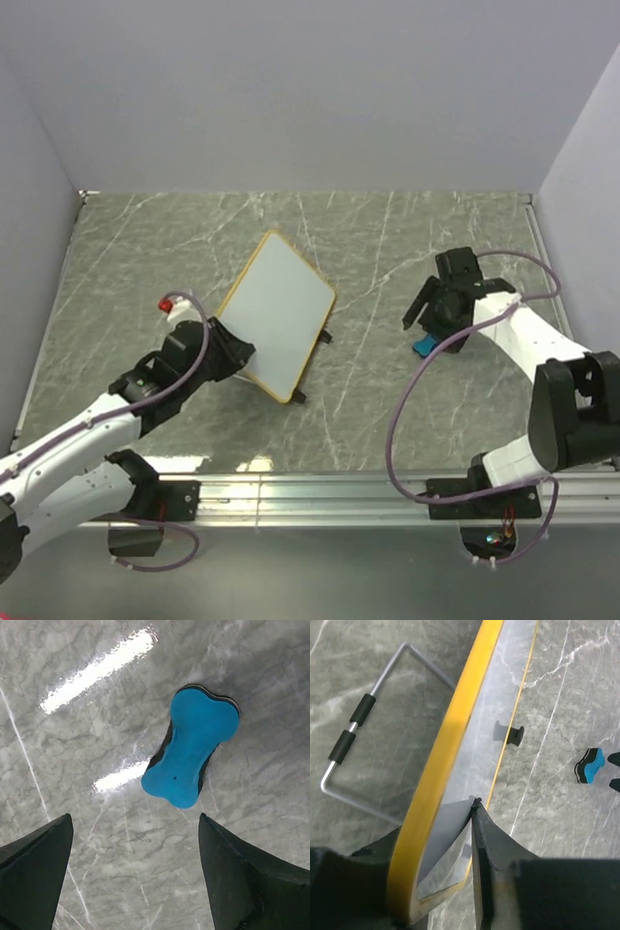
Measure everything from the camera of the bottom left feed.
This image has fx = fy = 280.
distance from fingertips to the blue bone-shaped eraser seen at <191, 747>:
5.3 cm
